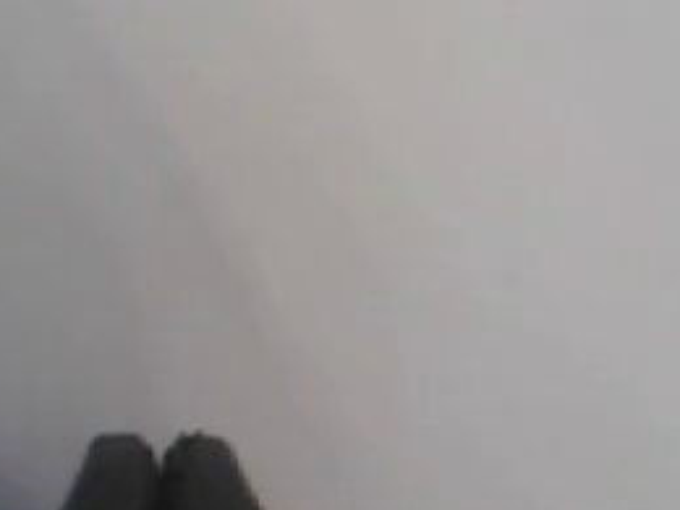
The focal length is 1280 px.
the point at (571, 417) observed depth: 18.3 cm
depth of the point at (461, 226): 17.8 cm
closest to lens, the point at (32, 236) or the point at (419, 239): the point at (32, 236)
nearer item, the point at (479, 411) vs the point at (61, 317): the point at (61, 317)
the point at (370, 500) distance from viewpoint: 16.0 cm
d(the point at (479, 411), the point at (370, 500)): 2.2 cm
